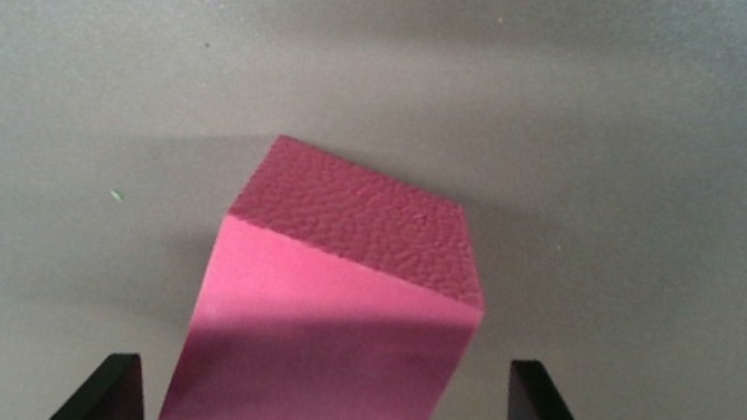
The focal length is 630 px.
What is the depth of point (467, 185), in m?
0.189
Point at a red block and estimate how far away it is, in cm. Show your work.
Position in the image: (330, 327)
Opposite edges: (204, 274), (457, 366)
Size in pixels = √((457 − 204)² + (366 − 274)²) = 269 px
Physical size ≈ 5.9 cm
Depth = focal length × physical size ÷ size in pixels = 630 × 5.9 ÷ 269 = 13.8 cm
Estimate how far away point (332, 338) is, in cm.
13.8
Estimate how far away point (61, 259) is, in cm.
20.3
